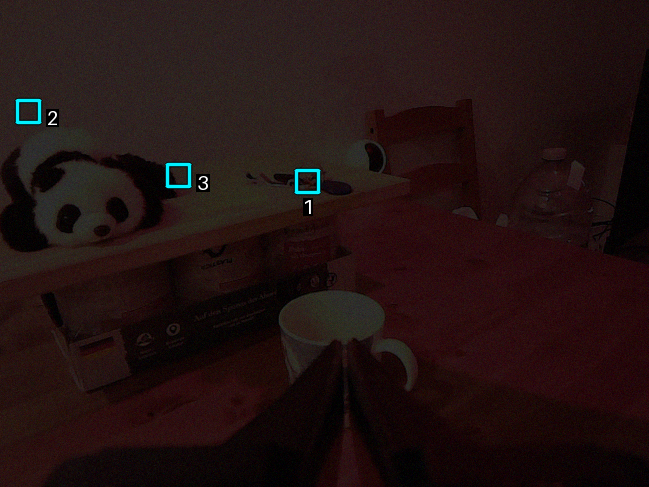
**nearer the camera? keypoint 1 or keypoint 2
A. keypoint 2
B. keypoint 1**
B

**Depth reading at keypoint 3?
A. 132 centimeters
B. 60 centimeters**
B

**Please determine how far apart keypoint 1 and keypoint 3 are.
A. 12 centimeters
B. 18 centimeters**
B

